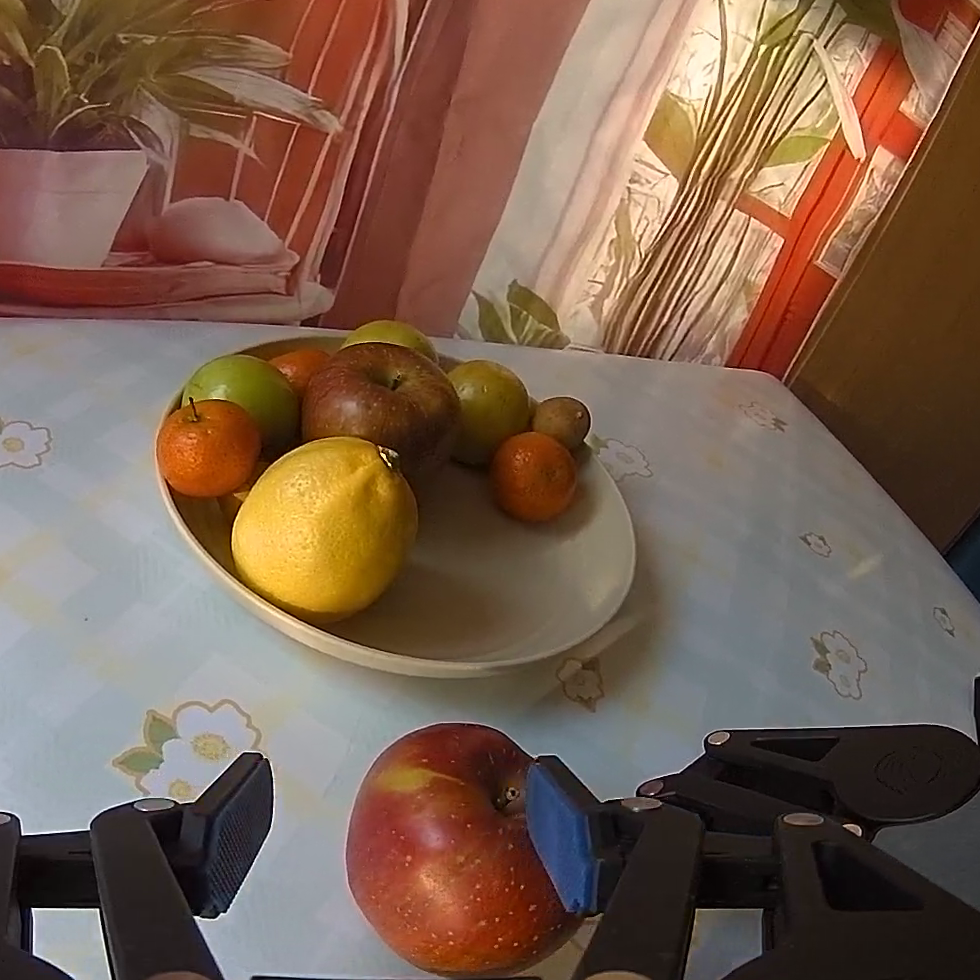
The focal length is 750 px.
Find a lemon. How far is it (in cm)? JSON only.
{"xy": [320, 527], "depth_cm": 21.4}
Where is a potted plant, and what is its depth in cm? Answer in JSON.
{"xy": [42, 118], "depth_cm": 34.2}
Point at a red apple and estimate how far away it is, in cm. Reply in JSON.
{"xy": [451, 857], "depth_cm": 14.8}
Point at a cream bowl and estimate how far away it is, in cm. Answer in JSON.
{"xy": [511, 658], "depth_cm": 23.7}
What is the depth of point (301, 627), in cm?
22.2
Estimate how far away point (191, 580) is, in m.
0.26
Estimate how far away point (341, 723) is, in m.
0.24
